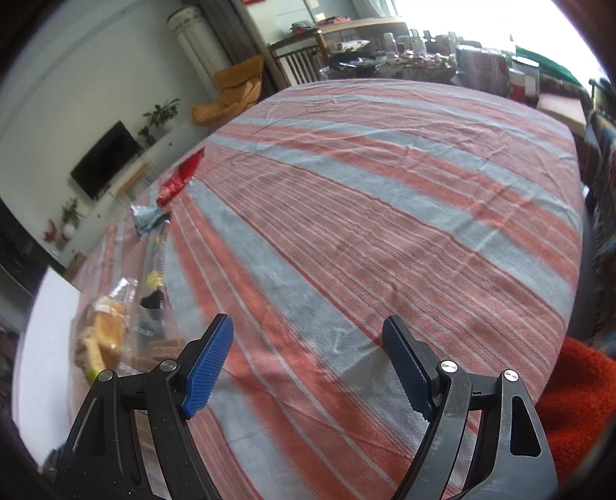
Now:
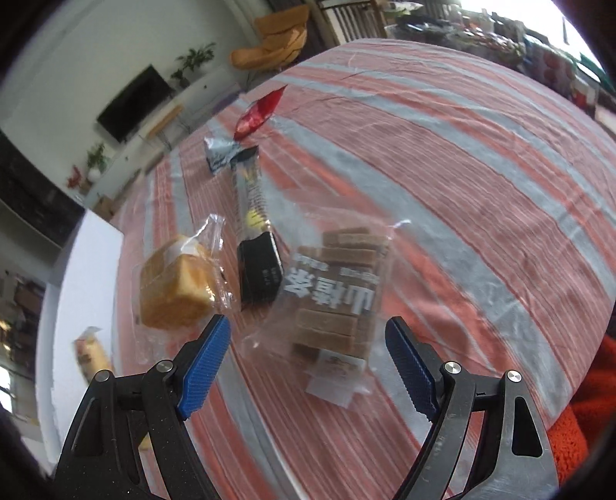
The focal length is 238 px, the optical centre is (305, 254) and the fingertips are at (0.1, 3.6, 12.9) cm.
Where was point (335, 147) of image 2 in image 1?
[223, 205]
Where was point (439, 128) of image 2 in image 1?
[319, 166]
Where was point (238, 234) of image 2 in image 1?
[140, 293]
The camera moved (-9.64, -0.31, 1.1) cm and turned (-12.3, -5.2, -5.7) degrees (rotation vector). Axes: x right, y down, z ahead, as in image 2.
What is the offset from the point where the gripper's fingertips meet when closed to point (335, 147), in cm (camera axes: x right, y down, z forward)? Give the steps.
In image 1: (223, 205)
Lens distortion: too large to triangulate
Depth ≈ 24.0 cm
Right of the camera ≈ 3.4 cm
Down from the camera ≈ -11.8 cm
From the fingertips = (right, down, depth) - fingertips = (3.4, -11.8, 24.0) - (0.1, 3.6, 12.9) = (3.3, -15.4, 11.1) cm
Is that point where the fingertips would close? no
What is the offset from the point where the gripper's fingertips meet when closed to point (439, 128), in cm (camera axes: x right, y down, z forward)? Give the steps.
In image 1: (319, 166)
Lens distortion: too large to triangulate
Depth ≈ 19.8 cm
Right of the camera ≈ 14.3 cm
Down from the camera ≈ -13.4 cm
From the fingertips = (right, down, depth) - fingertips = (14.3, -13.4, 19.8) - (0.1, 3.6, 12.9) = (14.2, -17.0, 6.9) cm
Is that point where the fingertips would close? no
